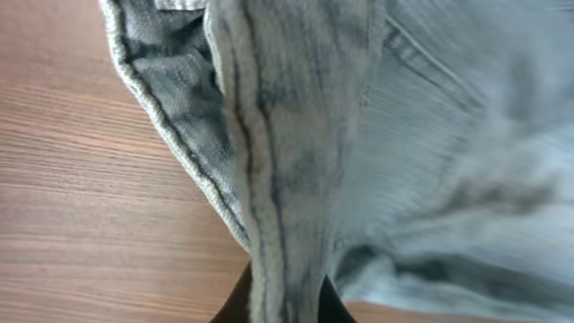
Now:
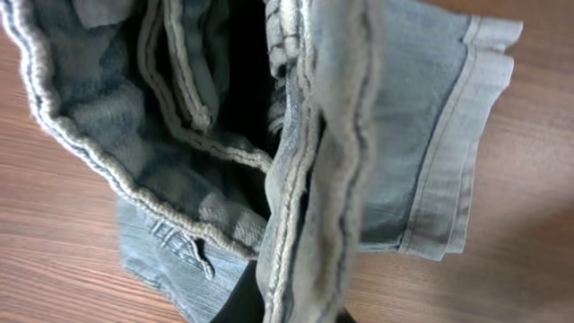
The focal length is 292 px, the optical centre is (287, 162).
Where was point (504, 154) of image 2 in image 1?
out of view
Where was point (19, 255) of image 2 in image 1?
[53, 284]
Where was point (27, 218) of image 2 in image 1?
[58, 244]
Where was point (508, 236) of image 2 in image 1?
out of view
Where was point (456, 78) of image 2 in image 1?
out of view
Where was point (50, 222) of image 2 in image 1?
[88, 247]
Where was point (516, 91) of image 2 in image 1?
out of view
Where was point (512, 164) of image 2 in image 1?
out of view
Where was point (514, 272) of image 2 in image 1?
out of view
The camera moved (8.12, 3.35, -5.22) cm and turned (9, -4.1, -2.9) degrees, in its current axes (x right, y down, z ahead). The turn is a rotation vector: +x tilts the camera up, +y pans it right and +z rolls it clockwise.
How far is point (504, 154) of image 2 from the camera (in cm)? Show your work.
Same point in image 1: out of view, so can't triangulate
Depth ≈ 24.7 cm
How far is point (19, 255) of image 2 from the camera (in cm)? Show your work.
Same point in image 1: (53, 284)
Lens distortion: small
With the camera's turn undone = (53, 284) rotated by (-9, 4.1, 2.9) degrees = (62, 321)
Disparity in y = 321 - 255 = 66 px
Pixels from centre = 321 - 162 = 159 px
Depth = (focal length × move down - pixels from centre × move ahead) / disparity = (292 × 3.35 - 159 × (-5.22)) / 66 = (978.2 - (-829.98)) / 66 = 1808.18 / 66 = 27.4 cm
